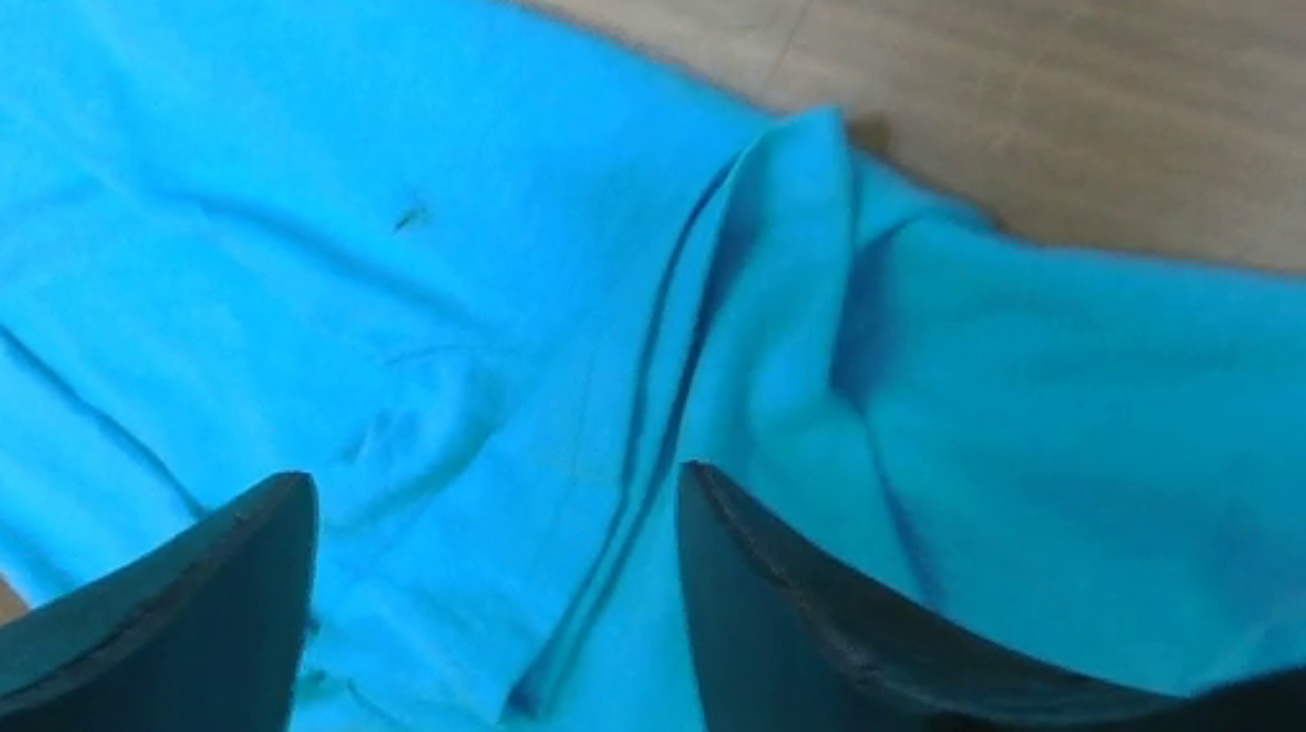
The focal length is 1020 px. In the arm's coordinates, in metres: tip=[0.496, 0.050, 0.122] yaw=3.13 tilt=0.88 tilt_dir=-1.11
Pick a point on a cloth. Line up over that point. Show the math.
Cloth: pixel (140, 196)
Where the gripper would land: (678, 414)
Error right in the picture ≈ -0.169 m
Error up in the picture ≈ 0.050 m
Picture right, in the arm's axes = (cos(yaw), sin(yaw)) = (cos(3.13), sin(3.13)) = (-1.000, 0.012)
Picture up, in the arm's axes = (-sin(yaw), cos(yaw)) = (-0.012, -1.000)
Move = error right × picture right + error up × picture up = -0.169 × (-1.000, 0.012) + 0.050 × (-0.012, -1.000) = (0.168, -0.052) m
Goal = tip + move = (0.496, 0.050) + (0.168, -0.052) = (0.664, -0.002) m
Length of the move = √(0.168² + (-0.052)²) = 0.176 m
Lined up before moving (within 0.02 m)? 0.176 ≥ 0.02, so no
